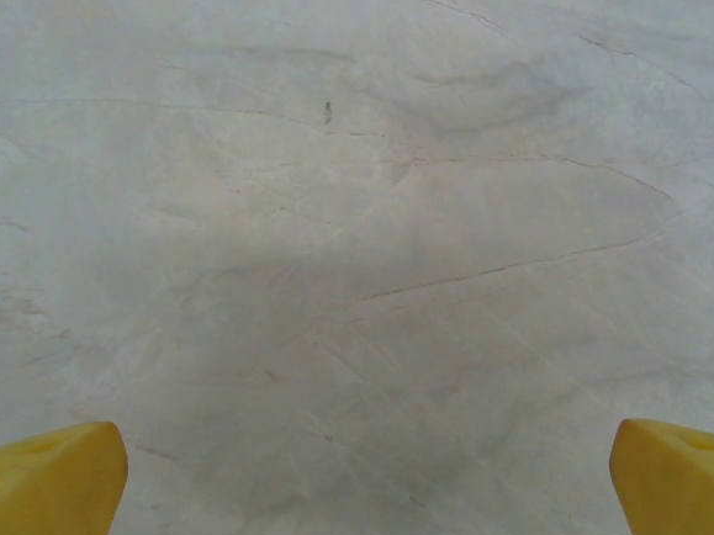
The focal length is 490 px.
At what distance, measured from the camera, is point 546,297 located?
0.164 meters

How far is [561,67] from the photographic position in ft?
0.658

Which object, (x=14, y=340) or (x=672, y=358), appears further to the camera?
(x=14, y=340)

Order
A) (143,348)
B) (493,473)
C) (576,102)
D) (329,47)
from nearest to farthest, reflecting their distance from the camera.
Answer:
(493,473)
(143,348)
(576,102)
(329,47)

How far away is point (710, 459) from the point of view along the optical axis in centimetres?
7.2

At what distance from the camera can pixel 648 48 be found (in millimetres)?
201

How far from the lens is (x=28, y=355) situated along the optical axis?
171 millimetres

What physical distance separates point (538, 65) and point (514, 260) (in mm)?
91

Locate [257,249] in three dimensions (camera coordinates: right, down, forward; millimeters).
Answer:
(-37, -7, 179)

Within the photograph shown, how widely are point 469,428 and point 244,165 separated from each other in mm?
129

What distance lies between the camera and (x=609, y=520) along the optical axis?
0.137m

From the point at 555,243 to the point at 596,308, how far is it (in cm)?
2.6

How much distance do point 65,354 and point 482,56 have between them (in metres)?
0.201

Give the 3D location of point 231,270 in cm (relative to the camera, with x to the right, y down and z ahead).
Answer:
(-4.6, 0.1, 17.7)

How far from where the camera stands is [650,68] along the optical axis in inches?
7.76

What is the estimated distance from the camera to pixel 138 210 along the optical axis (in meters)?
0.191

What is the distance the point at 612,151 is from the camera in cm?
18.3

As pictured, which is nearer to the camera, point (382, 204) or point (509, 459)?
point (509, 459)

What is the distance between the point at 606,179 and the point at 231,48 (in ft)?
0.557

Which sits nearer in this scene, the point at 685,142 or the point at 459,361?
the point at 459,361

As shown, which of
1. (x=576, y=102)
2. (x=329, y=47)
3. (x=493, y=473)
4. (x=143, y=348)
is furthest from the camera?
(x=329, y=47)

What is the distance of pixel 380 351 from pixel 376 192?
0.200 feet

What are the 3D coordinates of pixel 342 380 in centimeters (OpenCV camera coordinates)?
(-0.5, 3.7, 15.9)
